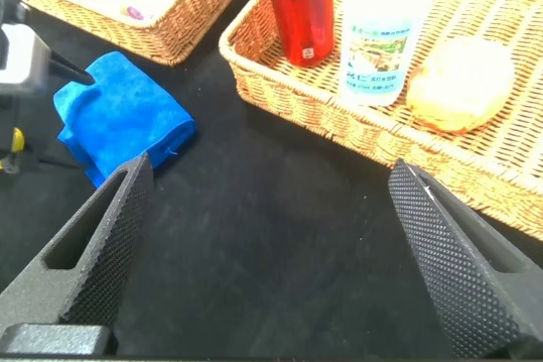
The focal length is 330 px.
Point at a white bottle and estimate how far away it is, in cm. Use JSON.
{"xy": [382, 20], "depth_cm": 22.7}
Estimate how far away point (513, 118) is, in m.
0.291
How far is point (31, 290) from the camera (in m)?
0.074
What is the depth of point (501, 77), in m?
0.255
